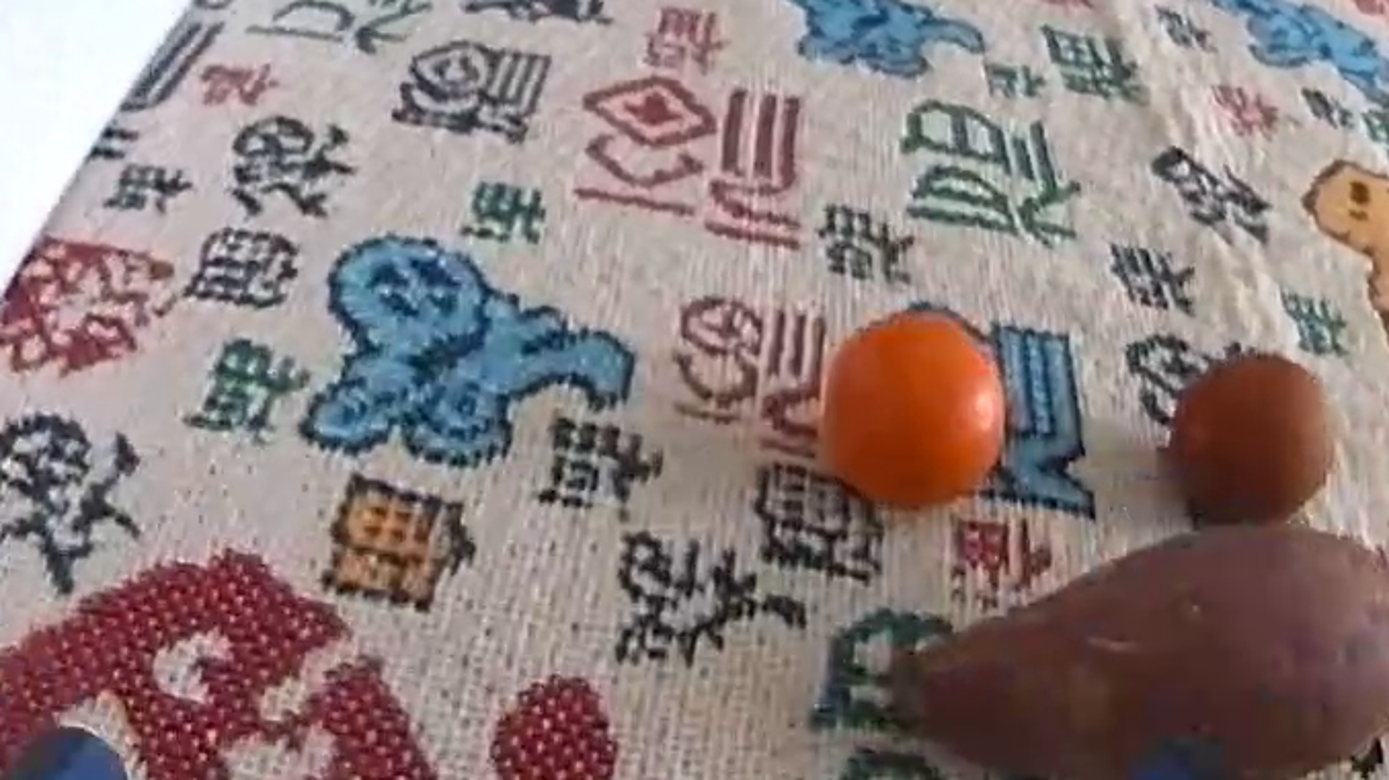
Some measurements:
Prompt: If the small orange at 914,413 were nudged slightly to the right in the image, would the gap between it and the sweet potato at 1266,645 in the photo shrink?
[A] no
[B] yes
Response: B

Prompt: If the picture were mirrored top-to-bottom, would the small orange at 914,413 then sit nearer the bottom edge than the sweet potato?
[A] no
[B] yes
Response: B

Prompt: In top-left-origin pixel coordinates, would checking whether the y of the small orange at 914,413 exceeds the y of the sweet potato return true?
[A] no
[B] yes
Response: A

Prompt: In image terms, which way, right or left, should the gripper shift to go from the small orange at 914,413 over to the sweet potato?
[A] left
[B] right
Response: B

